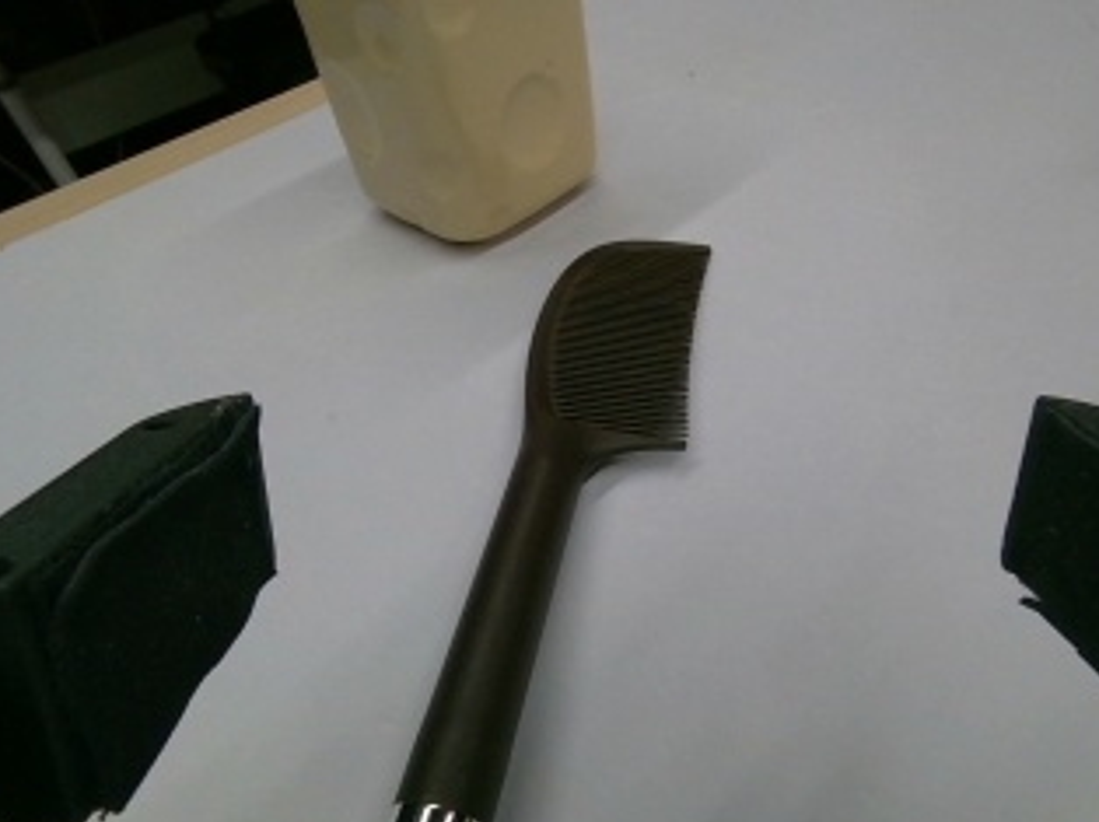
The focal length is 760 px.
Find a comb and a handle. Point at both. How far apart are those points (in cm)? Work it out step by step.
Comb: pixel (610, 341), depth: about 24.1 cm
Handle: pixel (460, 746), depth: about 14.3 cm
Gap in the image plane: about 9.2 cm
Depth gap = 24.1 - 14.3 = 9.8 cm
Distance = sqrt(gap in the image plane^2 + depth gap^2) = sqrt(9.2^2 + 9.8^2) = 13.4 cm
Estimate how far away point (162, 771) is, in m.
0.17
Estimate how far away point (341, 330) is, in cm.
27.1
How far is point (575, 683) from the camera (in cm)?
16.9
